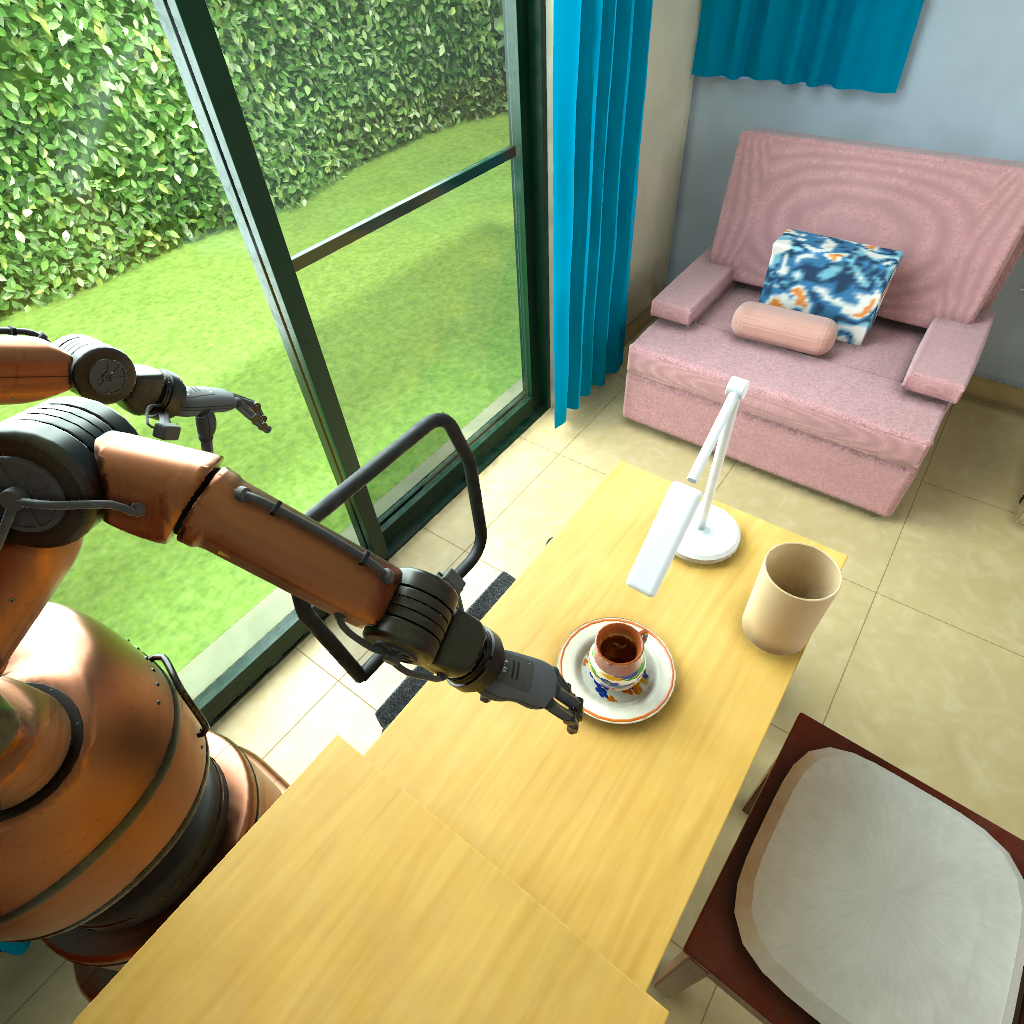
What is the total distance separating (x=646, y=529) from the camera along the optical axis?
1.114 m

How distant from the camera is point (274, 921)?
2.116ft

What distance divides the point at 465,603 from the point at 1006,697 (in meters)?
1.571

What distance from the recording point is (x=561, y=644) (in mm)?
963

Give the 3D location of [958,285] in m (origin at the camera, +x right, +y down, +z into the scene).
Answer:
(1.521, -0.772, 2.054)

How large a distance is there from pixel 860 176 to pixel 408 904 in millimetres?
2488

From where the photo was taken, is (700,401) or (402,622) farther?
(700,401)

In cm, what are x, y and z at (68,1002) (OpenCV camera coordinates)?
(-98.0, 108.4, 133.2)

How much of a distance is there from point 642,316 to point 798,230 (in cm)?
84.0

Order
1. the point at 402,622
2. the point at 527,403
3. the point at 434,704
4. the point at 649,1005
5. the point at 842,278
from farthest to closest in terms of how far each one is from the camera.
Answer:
the point at 527,403 → the point at 842,278 → the point at 434,704 → the point at 649,1005 → the point at 402,622

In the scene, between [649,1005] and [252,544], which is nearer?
[252,544]

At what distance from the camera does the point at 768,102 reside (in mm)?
2324

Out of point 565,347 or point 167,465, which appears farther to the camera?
point 565,347

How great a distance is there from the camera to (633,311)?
2879mm

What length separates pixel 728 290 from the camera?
252.2 cm

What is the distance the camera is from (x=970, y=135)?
80.35 inches

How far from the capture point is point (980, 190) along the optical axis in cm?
190.7

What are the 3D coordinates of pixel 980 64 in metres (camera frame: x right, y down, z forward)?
(1.495, -1.428, 1.924)

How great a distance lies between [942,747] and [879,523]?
795 mm

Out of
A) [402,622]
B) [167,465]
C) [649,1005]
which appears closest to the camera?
[167,465]

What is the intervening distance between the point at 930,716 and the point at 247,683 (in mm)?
1940

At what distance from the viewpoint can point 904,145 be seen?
216.1 cm

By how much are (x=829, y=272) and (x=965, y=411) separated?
0.961 meters
